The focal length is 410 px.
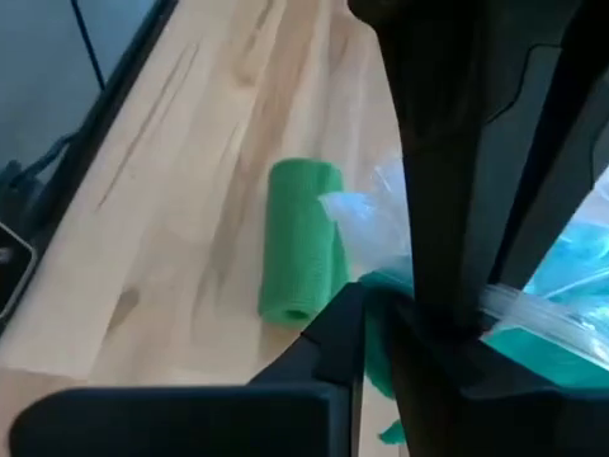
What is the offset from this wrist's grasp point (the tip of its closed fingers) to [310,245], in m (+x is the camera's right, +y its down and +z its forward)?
(-0.016, -0.009, 0.136)

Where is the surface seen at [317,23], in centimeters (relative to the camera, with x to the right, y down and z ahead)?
(1.4, -20.1, 40.3)

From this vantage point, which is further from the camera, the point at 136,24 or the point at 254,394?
the point at 136,24

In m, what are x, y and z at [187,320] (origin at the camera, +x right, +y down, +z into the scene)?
(-0.070, 0.055, 0.252)

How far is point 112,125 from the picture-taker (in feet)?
1.053

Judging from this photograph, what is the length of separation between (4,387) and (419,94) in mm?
262

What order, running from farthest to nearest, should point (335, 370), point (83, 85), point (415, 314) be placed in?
point (83, 85) > point (415, 314) > point (335, 370)

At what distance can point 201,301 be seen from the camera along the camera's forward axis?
25.8 centimetres

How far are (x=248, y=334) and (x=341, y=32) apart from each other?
12.00 inches

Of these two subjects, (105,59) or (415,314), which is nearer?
(415,314)

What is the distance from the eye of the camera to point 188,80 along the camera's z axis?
0.350 m

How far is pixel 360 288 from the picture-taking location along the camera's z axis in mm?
101

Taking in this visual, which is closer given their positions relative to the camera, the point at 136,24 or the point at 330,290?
the point at 330,290

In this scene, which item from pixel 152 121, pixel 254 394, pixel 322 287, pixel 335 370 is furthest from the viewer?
pixel 152 121

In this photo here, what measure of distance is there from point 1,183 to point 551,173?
10.89 inches

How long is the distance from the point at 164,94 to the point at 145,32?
0.255 feet

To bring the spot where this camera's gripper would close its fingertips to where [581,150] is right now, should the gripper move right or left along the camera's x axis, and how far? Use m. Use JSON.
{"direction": "right", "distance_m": 0.026}

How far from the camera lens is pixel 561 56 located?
61 mm

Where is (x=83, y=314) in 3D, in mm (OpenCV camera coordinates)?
(-129, 50, 250)

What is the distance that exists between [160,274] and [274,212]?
0.082 meters

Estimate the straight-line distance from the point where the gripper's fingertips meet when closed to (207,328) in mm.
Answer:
167

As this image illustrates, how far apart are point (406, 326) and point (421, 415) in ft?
0.054

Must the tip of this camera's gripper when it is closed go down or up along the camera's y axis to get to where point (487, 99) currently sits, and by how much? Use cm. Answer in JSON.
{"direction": "up", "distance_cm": 3.7}

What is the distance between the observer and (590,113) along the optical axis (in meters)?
0.062

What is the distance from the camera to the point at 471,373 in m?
0.060

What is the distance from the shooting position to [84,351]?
24.0 centimetres

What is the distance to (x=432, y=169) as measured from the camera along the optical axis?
0.209ft
